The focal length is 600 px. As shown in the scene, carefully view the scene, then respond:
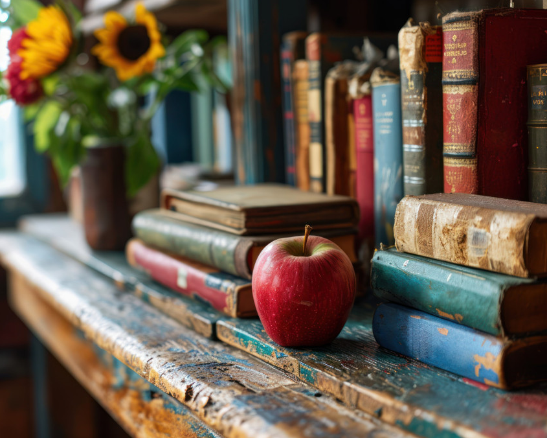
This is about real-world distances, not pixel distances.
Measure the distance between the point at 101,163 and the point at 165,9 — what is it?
12.3 inches

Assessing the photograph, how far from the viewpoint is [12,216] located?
1.68 m

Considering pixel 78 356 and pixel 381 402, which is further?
pixel 78 356

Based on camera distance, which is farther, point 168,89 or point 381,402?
point 168,89

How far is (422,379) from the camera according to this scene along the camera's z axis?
19.7 inches

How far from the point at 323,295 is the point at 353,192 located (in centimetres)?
31

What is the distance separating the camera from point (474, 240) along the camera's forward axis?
494 millimetres

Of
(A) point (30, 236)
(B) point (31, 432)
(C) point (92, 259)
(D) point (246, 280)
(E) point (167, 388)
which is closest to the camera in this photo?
(E) point (167, 388)

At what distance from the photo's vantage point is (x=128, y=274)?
0.97 meters

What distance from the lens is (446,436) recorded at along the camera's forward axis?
0.42 meters

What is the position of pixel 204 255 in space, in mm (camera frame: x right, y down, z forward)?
(-85, 45, 748)

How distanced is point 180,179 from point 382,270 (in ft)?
2.62

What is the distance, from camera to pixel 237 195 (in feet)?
2.62

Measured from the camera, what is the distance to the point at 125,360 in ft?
2.19

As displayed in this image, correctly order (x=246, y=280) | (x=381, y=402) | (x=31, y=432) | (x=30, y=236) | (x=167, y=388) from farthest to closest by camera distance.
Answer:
(x=31, y=432) > (x=30, y=236) > (x=246, y=280) > (x=167, y=388) > (x=381, y=402)

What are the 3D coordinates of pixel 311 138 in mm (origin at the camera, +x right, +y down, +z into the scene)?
(56, -118, 878)

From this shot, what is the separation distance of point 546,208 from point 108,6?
1130mm

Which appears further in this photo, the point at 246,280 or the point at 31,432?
the point at 31,432

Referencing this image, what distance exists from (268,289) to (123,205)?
68 centimetres

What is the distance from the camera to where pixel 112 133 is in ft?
3.92

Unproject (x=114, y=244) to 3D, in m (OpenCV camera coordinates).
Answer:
(-0.31, 0.05, 1.18)

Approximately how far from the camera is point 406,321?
550 mm

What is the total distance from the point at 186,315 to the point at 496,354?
401mm
